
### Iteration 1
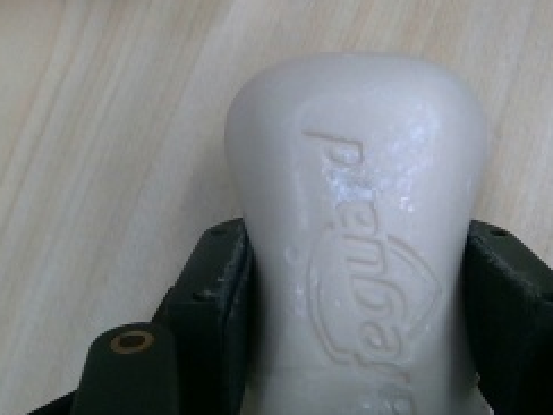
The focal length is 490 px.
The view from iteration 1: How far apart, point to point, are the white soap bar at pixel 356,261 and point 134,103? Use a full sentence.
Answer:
Point 134,103 lies at a distance from the white soap bar at pixel 356,261 of about 90 millimetres.

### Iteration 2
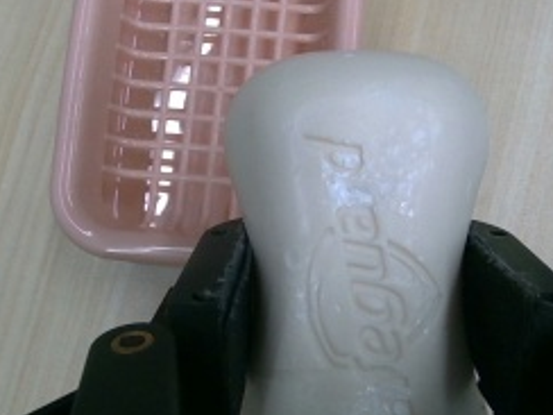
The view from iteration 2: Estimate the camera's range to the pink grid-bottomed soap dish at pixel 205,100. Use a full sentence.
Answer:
The distance between the lens and the pink grid-bottomed soap dish at pixel 205,100 is 163 millimetres.
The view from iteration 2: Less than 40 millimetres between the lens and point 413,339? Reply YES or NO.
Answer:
NO
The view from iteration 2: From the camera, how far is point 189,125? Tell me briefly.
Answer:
From the lens, point 189,125 is about 162 millimetres away.
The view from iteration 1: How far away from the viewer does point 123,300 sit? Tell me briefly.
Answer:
The z-distance from the camera to point 123,300 is 128 millimetres.
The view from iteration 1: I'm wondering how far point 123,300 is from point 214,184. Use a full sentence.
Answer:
The actual distance between point 214,184 and point 123,300 is close to 38 millimetres.
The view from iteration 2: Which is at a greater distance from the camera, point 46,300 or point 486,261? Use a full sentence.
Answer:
Of point 46,300 and point 486,261, the one farther from the camera is point 46,300.
